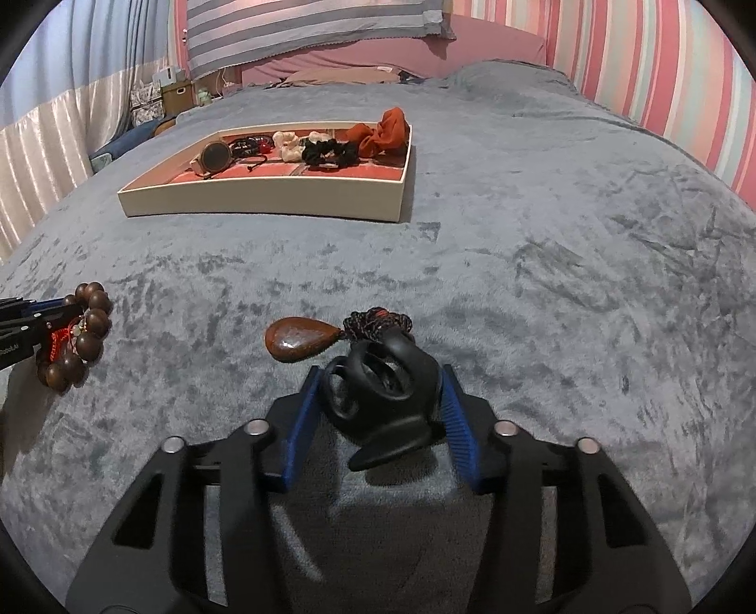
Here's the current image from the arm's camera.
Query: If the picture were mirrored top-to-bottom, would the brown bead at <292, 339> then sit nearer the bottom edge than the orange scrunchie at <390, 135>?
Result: No.
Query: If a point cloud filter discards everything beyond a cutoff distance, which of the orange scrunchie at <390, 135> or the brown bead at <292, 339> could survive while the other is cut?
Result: The brown bead.
